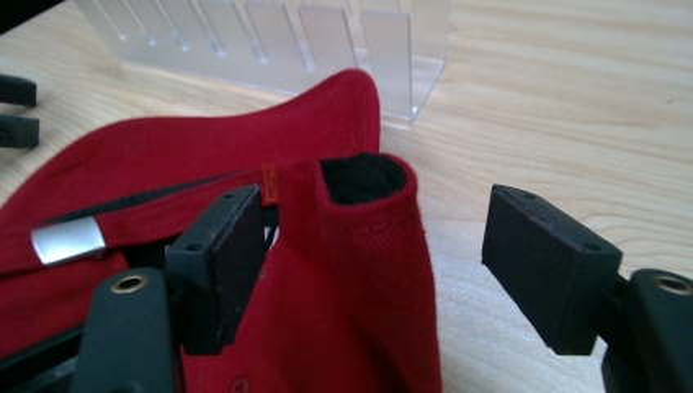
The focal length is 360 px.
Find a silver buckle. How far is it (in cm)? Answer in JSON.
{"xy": [71, 241], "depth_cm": 17.1}
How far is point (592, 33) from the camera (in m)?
0.247
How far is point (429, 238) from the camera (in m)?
0.174
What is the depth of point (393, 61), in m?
0.191
